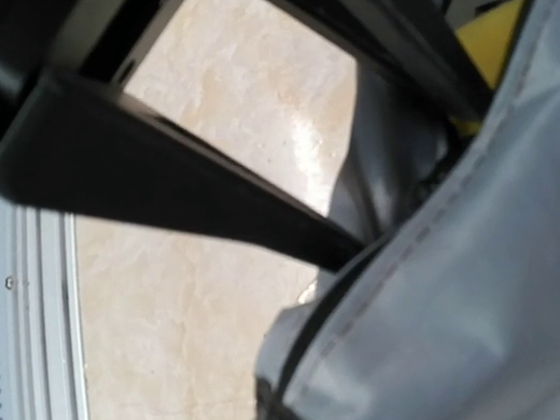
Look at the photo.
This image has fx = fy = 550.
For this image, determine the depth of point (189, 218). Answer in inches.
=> 3.6 inches
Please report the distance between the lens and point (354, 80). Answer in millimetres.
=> 260 millimetres
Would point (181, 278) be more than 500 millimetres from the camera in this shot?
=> no
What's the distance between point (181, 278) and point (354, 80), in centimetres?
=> 14.1 centimetres
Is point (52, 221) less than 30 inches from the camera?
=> yes
